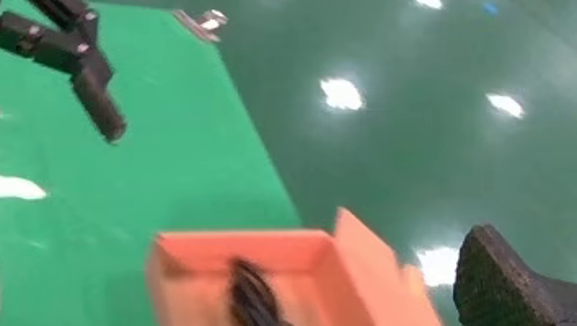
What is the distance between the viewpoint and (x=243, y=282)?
63.7cm

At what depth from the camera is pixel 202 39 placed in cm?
98.6

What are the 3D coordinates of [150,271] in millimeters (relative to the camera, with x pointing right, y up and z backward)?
(-124, -97, -624)

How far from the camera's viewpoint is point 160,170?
0.75 meters

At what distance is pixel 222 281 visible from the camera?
2.181ft

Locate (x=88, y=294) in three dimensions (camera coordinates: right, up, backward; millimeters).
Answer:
(-175, -115, -600)

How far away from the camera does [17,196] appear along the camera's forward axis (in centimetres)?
64.8

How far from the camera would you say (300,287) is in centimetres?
69.9

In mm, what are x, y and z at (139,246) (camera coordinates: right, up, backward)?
(-143, -80, -662)

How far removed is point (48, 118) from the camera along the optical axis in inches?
29.28

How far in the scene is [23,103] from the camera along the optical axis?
0.75 meters

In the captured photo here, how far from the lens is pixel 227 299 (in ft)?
2.14

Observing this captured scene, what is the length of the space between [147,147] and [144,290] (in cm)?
20.0
